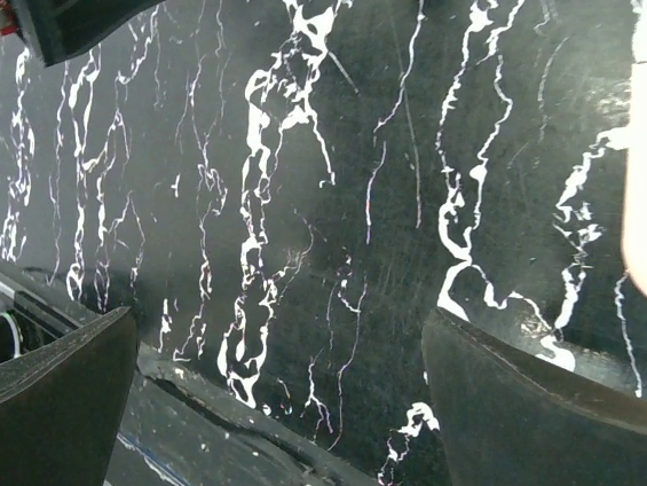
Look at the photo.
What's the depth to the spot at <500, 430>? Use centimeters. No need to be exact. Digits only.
10
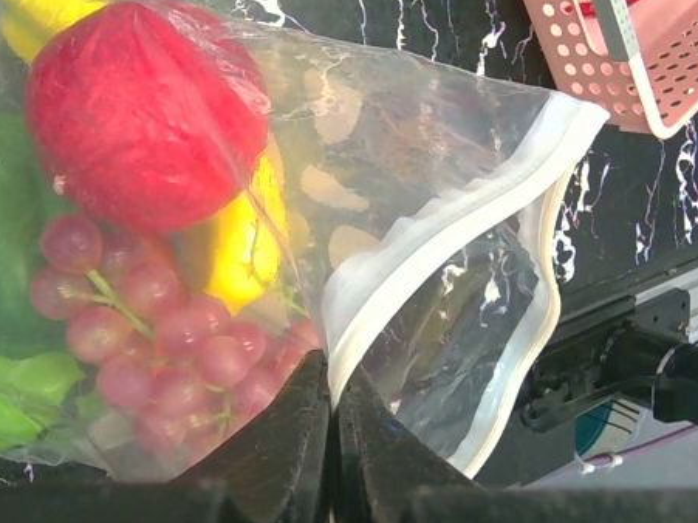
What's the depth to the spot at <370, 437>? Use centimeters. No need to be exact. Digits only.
9
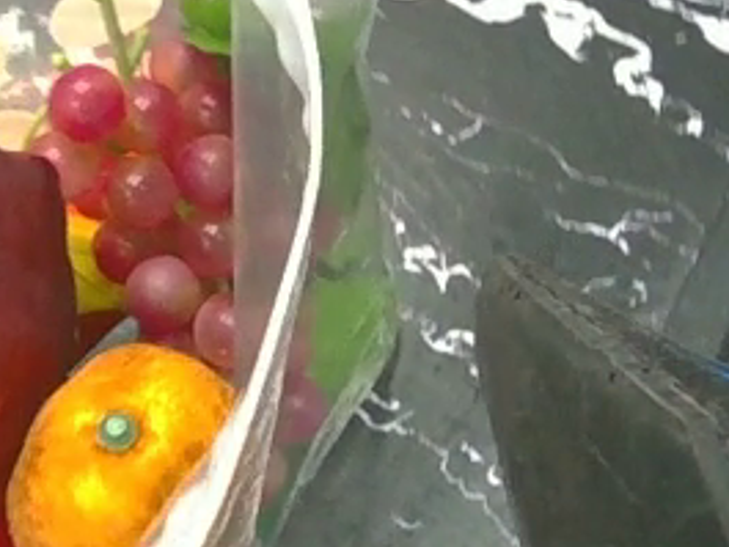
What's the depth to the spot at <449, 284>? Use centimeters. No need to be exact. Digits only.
44
